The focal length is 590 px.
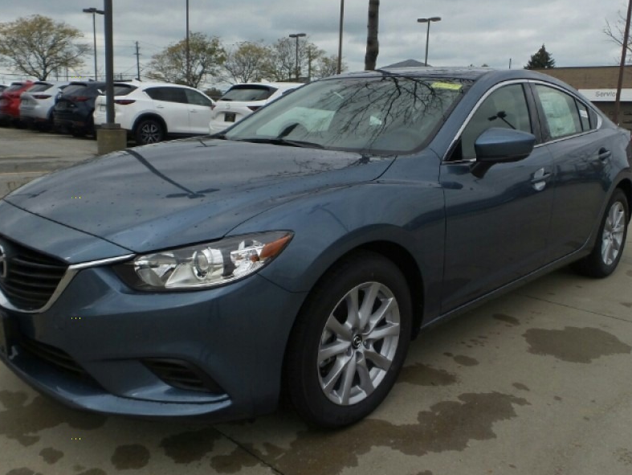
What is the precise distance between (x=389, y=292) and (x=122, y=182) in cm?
124

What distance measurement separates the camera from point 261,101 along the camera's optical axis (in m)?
11.6

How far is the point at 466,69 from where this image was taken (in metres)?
3.62

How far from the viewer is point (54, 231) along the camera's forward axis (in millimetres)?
2176

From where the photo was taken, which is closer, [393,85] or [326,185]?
[326,185]

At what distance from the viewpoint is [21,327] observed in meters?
2.18

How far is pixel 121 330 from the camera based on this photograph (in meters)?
1.97

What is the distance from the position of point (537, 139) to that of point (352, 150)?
1406 millimetres

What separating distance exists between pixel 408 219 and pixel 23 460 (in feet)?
5.97

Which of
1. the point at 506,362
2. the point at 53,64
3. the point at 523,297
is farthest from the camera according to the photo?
the point at 53,64

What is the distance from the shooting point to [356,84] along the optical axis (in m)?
3.59

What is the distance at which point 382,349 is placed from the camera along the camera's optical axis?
263 cm

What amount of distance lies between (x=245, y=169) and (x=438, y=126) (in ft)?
3.44

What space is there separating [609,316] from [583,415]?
150 centimetres

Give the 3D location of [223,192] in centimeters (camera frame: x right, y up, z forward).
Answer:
(-36, 18, 229)

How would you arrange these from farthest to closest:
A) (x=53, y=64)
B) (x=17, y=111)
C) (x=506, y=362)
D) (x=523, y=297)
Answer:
(x=53, y=64), (x=17, y=111), (x=523, y=297), (x=506, y=362)

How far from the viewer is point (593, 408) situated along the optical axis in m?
2.77

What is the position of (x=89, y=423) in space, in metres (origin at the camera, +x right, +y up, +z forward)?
(-0.97, -0.80, 2.55)

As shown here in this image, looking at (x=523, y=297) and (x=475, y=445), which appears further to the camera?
(x=523, y=297)

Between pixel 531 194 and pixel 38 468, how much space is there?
2.81 meters

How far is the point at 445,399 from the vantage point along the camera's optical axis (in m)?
2.82

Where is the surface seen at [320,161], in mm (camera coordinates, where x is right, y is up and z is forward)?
(22, 348, 2704)

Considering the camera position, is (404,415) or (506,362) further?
(506,362)
